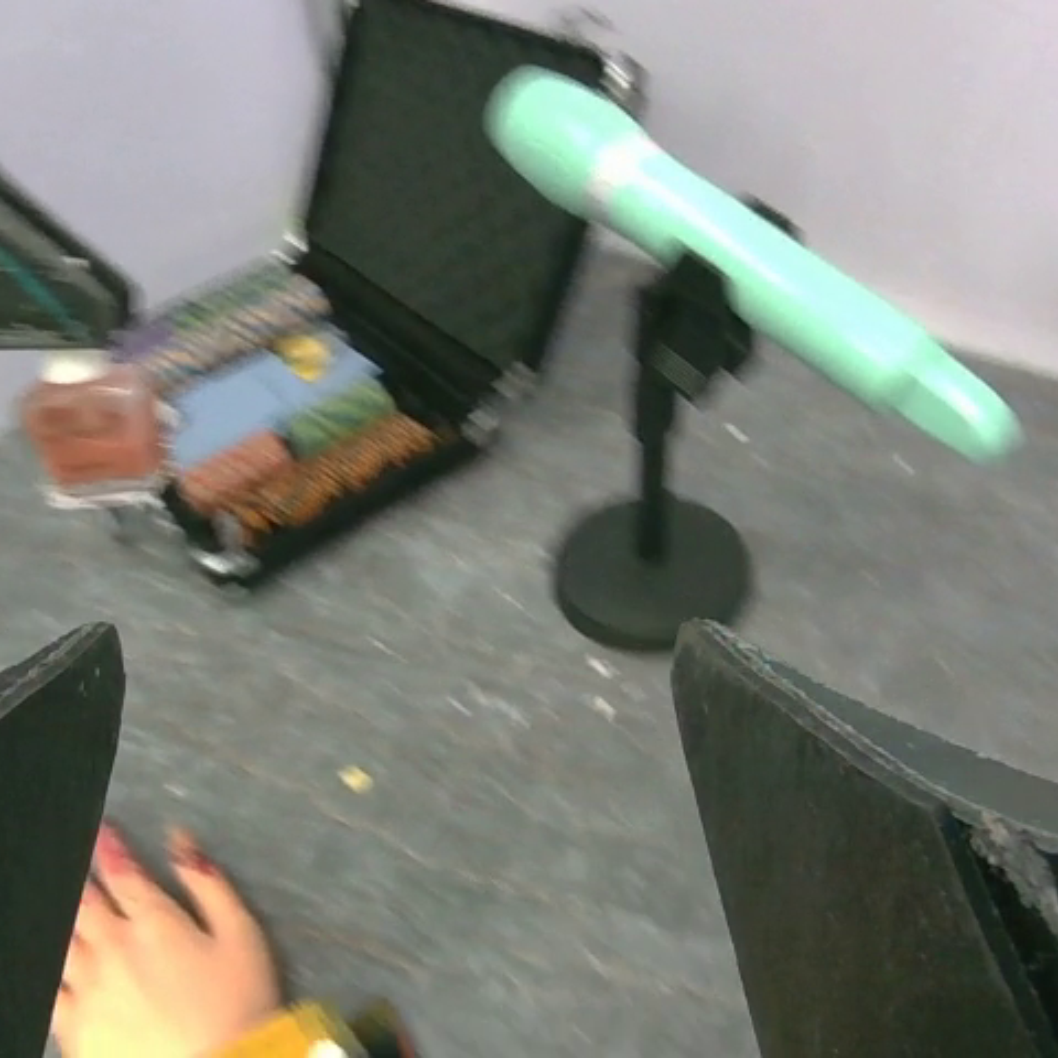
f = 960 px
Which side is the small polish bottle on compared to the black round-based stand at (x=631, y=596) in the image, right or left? left
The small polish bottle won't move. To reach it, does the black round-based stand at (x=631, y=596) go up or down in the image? up
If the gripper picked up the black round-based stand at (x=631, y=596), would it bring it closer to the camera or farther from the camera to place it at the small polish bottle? closer
